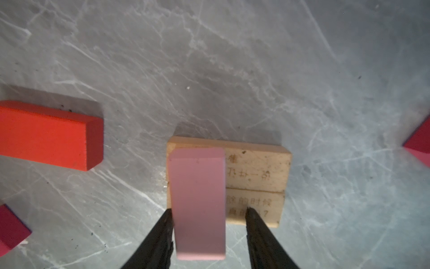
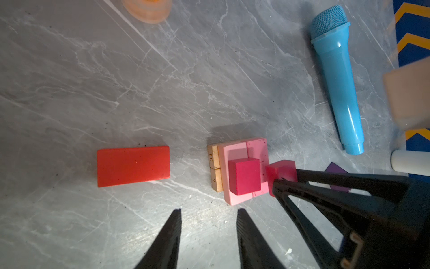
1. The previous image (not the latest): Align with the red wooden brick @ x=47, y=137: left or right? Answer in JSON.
{"value": "left"}
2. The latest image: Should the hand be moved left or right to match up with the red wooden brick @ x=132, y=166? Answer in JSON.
{"value": "left"}
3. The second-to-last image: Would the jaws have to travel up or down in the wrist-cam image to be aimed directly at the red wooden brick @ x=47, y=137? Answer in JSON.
{"value": "up"}
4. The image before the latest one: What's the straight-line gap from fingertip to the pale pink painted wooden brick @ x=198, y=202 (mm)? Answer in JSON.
{"value_mm": 21}
